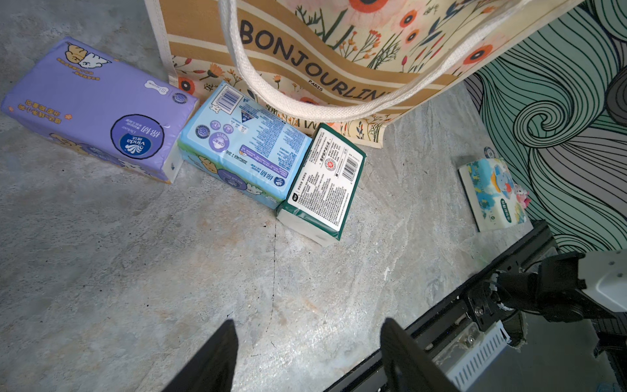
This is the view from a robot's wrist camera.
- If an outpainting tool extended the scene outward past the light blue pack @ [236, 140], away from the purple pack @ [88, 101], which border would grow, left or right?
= right
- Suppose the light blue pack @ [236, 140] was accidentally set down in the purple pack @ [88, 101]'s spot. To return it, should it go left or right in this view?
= right
